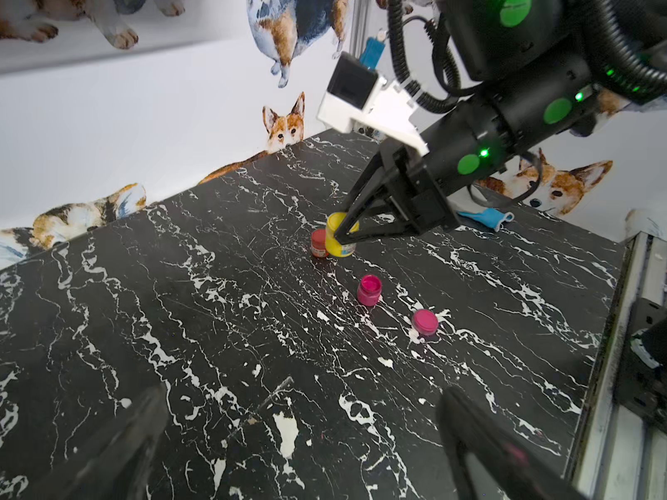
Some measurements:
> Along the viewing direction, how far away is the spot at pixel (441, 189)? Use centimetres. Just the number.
22.5
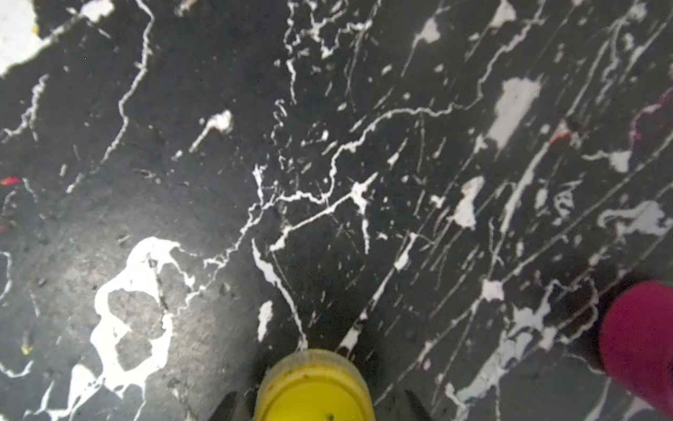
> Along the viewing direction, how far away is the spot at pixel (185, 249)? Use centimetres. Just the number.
9.9
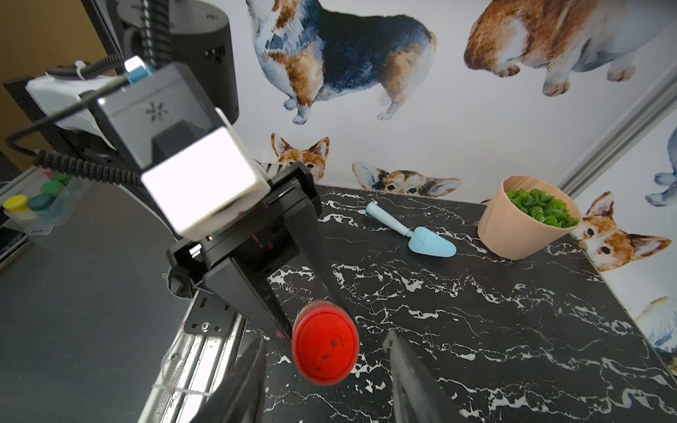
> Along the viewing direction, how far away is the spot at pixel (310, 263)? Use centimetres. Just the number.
14.3
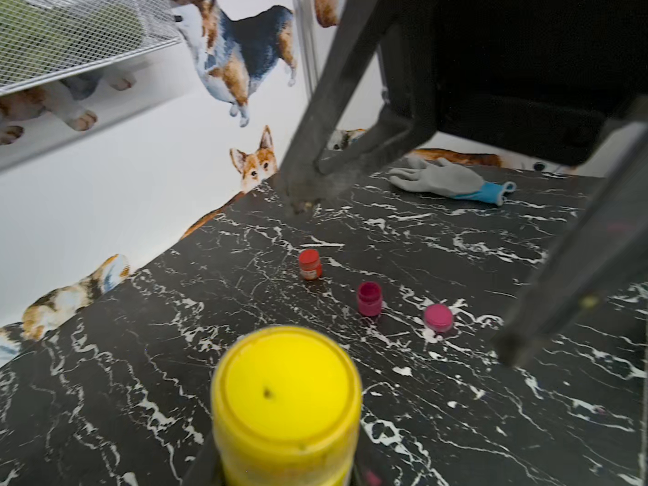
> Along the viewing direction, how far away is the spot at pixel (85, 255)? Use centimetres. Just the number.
53.3
